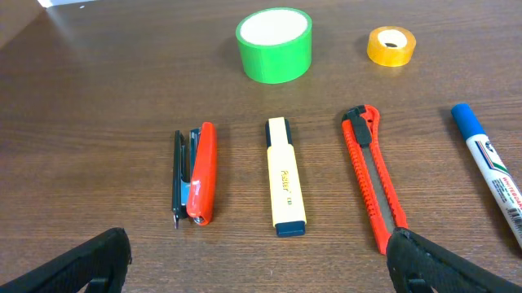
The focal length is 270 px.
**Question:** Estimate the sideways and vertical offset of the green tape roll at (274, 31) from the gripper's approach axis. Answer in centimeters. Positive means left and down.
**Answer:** (-1.5, -5.9)

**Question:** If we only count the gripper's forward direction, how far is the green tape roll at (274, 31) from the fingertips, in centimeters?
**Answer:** 25.7

